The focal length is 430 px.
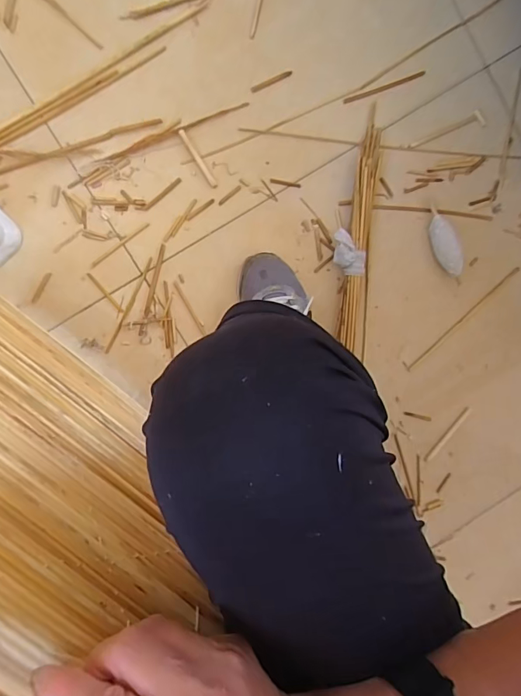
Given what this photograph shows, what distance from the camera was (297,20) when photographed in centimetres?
61.6

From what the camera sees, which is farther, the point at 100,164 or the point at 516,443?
the point at 516,443

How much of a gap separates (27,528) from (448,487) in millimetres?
629

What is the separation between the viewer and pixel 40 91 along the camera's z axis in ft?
1.934

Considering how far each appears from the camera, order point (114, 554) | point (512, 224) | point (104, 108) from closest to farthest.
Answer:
point (114, 554) < point (104, 108) < point (512, 224)

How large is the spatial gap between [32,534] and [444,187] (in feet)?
2.189

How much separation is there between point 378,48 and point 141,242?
441 mm

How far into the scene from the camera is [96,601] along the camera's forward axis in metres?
0.265

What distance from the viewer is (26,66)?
0.586 metres

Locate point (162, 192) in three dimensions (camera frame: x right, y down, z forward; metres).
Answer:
(-0.140, -0.221, 0.619)

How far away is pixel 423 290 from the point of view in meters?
0.657

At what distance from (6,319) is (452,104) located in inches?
26.66

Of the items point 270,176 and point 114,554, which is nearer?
point 114,554

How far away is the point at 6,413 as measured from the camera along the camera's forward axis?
35.4 centimetres

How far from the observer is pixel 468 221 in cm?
66.6

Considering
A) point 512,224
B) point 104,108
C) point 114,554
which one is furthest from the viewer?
point 512,224

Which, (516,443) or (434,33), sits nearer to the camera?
(434,33)

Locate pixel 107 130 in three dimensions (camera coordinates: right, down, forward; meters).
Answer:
(-0.213, -0.302, 0.602)

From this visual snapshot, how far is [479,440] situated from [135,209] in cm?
63.4

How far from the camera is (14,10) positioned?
1.913 ft

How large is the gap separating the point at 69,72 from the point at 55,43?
0.042 meters

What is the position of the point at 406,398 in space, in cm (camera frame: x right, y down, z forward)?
(22.7, 7.8, 67.6)

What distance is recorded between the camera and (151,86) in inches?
23.77
